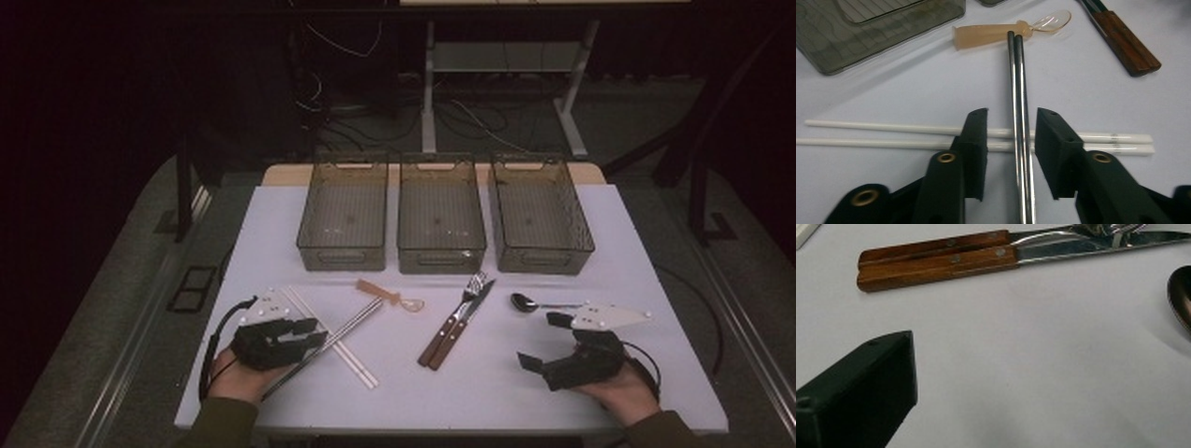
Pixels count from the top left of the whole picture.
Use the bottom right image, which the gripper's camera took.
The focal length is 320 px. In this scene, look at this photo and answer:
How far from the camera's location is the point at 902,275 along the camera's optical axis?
19.9 centimetres

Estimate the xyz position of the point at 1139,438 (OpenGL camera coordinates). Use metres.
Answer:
(0.056, -0.039, -0.119)

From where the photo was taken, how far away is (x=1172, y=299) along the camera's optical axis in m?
0.138

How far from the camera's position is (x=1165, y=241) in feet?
0.572

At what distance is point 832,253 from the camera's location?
9.66 inches

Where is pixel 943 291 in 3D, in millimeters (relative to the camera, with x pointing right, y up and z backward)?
(-28, 26, -195)

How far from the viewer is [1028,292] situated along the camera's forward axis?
17.9 centimetres

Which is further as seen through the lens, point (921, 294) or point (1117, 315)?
point (921, 294)

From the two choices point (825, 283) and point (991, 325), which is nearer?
point (991, 325)

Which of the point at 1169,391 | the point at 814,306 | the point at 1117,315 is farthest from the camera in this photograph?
the point at 814,306

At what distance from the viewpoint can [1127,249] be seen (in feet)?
0.595

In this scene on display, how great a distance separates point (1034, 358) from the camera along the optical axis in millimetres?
152

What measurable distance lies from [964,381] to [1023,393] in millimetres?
29

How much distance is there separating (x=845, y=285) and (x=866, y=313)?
0.116 ft

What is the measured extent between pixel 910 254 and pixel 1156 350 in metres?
0.154

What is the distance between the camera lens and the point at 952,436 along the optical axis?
0.139 meters

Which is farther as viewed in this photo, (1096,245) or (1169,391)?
(1096,245)

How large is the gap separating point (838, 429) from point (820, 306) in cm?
17.1

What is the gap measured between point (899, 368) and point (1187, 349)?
0.400ft

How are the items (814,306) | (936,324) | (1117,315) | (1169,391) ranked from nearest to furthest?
(1169,391), (1117,315), (936,324), (814,306)

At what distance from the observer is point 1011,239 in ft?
0.656

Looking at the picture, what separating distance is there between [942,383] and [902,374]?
77mm

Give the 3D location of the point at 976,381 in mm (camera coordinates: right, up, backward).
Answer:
(-7, -21, -152)
